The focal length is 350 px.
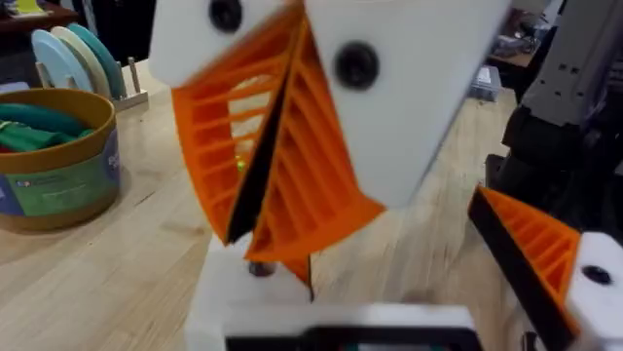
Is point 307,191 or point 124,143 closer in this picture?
point 307,191

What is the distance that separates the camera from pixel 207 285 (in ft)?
0.399

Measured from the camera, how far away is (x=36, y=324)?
0.279 metres

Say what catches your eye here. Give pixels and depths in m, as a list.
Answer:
- holder (235, 287): 0.122 m
- bucket (58, 157): 0.308 m

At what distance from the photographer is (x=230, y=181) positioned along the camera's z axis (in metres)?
0.111

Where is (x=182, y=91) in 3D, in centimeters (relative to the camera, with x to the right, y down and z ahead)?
(-3.6, -2.5, 10.1)

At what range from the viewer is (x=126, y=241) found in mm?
355

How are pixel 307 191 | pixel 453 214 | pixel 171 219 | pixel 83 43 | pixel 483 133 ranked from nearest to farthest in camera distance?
pixel 307 191 < pixel 171 219 < pixel 453 214 < pixel 83 43 < pixel 483 133

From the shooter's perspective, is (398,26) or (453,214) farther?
(453,214)

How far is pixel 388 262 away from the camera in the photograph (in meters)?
0.371

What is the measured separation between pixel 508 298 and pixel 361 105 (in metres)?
0.365

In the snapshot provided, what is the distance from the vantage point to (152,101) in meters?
0.602

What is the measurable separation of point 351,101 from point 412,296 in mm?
314

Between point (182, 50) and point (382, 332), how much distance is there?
0.353 feet

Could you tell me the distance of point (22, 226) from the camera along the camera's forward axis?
34.2 centimetres

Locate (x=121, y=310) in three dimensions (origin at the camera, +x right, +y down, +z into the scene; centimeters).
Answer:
(-15.6, 10.9, 29.5)

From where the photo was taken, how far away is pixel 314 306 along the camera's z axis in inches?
3.95

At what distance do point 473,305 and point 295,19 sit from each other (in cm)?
33.2
